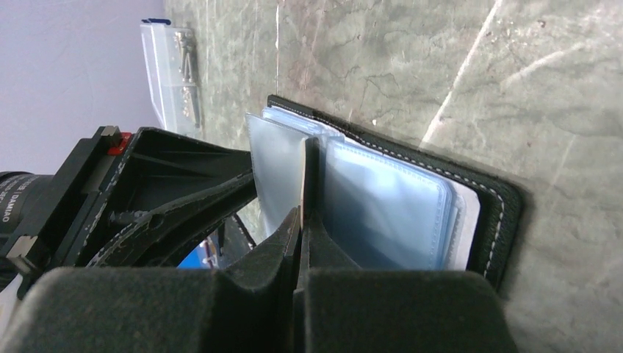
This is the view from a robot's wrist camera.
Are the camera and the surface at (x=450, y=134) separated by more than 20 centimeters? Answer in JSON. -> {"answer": false}
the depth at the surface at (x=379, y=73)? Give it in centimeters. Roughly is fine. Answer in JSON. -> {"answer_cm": 11}
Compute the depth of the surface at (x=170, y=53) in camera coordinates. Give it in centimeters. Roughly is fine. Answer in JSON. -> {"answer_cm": 38}
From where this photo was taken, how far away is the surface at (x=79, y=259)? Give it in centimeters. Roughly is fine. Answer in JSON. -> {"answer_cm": 13}
